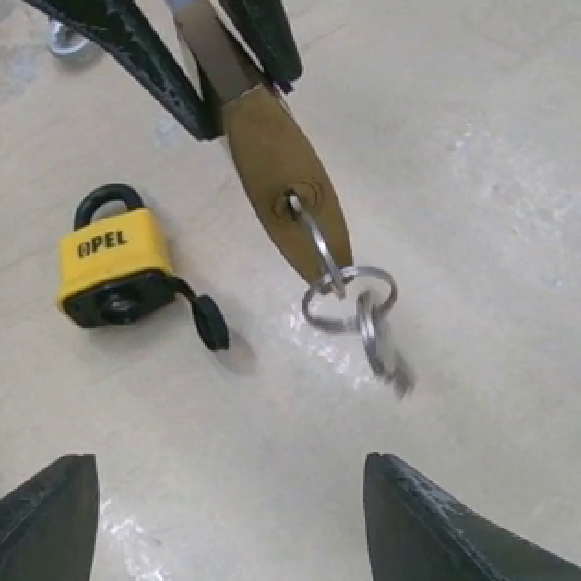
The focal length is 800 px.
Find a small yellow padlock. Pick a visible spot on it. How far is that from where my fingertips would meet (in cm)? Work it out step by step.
Where the fingertips would meet: pixel (225, 479), depth ≈ 14.8 cm
Small yellow padlock: pixel (120, 284), depth ≈ 32.1 cm
Forward = object depth − fingertip depth = 32.1 − 14.8 = 17.3 cm
Right of the fingertips ≈ -4.4 cm
Down from the fingertips ≈ -4.7 cm
Distance = √(forward² + right² + down²) = √(17.3² + (-4.4)² + (-4.7)²) = 18.5 cm
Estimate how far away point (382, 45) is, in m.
0.349
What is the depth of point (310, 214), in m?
0.167
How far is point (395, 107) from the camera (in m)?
0.335
